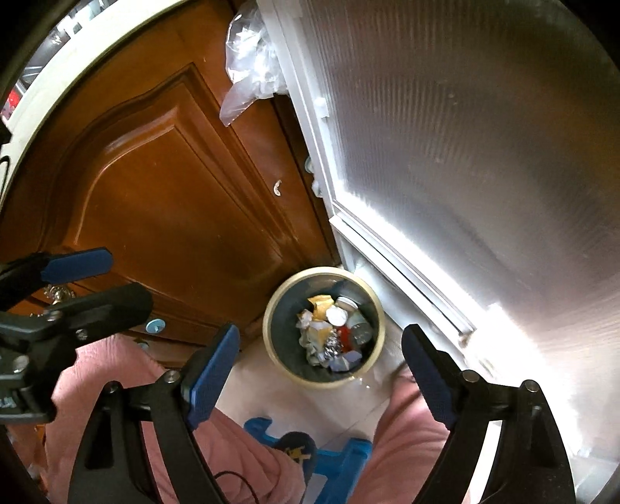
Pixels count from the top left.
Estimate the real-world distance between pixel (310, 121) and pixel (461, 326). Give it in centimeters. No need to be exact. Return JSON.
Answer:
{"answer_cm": 25}
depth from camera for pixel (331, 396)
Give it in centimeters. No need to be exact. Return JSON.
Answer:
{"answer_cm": 55}
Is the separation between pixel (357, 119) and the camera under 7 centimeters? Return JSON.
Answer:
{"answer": false}
